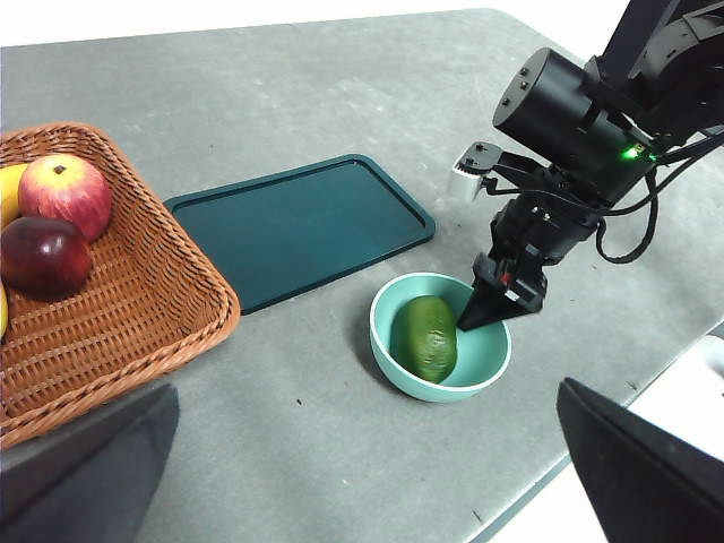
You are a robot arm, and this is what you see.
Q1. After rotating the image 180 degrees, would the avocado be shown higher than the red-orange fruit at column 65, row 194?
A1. Yes

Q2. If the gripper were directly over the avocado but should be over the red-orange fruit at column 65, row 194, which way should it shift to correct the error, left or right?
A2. Left

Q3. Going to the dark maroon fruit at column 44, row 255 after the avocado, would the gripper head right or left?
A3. Left

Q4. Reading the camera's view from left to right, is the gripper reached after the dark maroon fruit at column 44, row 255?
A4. Yes

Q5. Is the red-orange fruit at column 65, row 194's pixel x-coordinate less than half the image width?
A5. Yes

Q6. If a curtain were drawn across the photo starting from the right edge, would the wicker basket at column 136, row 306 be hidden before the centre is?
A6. No

